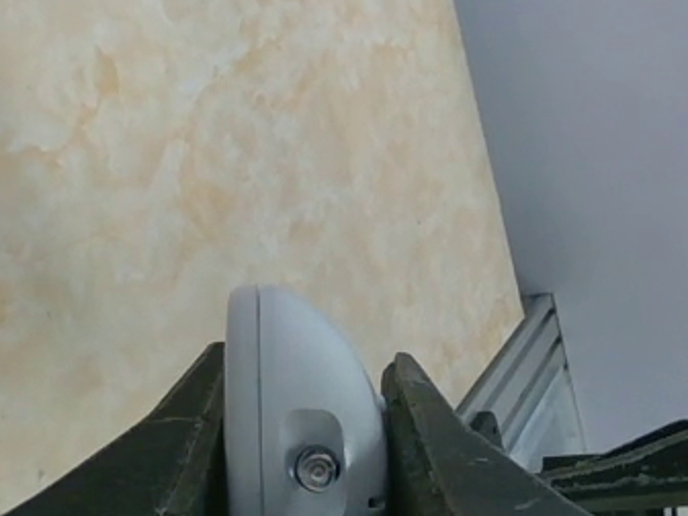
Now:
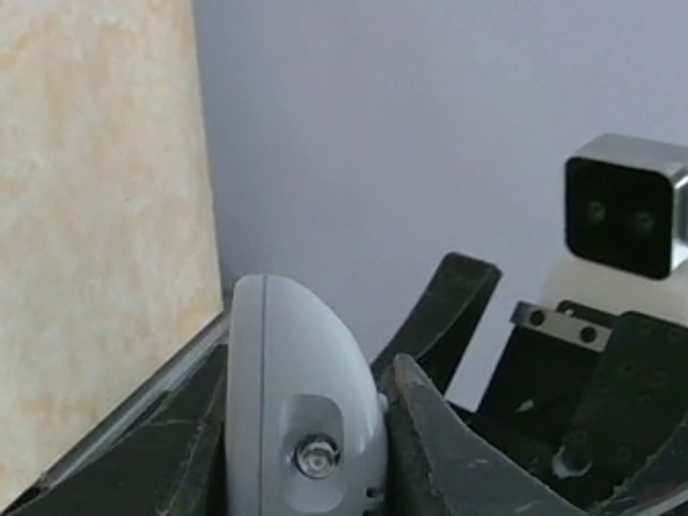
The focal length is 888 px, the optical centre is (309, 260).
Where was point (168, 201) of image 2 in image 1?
[458, 214]
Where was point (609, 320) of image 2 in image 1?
moved
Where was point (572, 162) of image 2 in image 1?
moved
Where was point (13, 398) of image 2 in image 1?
hidden
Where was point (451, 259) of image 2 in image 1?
moved
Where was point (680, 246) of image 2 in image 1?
moved
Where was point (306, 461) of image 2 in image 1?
moved
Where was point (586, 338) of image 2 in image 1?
moved
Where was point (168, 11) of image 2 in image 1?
[433, 17]
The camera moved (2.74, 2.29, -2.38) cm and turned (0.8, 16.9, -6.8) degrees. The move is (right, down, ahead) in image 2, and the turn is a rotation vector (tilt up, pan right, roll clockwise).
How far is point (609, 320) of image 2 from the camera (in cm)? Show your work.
In image 1: it moved, so can't triangulate
Depth by eye ≈ 30.6 cm
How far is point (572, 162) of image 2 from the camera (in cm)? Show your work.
In image 1: it moved, so can't triangulate
Depth by eye ≈ 30.5 cm
